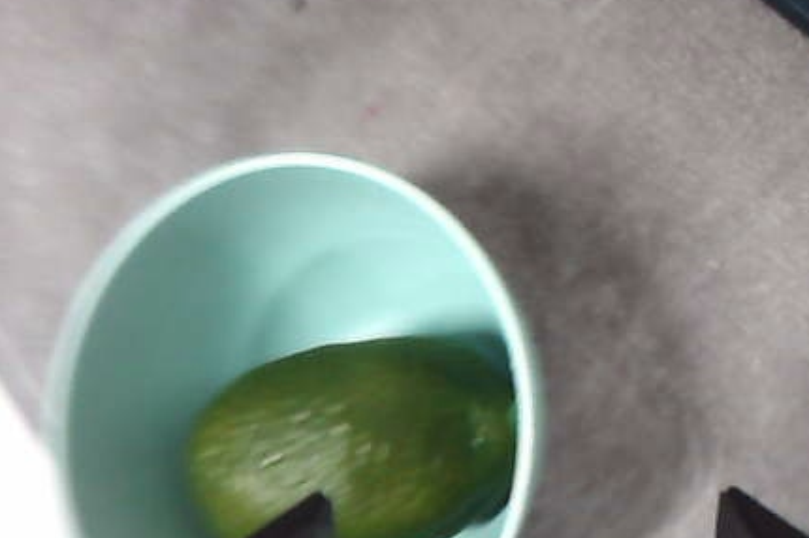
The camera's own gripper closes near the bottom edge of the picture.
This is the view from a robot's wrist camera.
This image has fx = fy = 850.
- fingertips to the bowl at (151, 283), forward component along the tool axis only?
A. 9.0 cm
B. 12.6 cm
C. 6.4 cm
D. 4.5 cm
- A. 9.0 cm
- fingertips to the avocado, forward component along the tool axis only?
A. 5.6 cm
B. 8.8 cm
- A. 5.6 cm
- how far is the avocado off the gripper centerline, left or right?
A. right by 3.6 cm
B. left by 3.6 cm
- B. left by 3.6 cm
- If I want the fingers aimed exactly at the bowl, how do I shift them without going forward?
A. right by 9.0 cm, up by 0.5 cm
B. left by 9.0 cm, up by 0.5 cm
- B. left by 9.0 cm, up by 0.5 cm
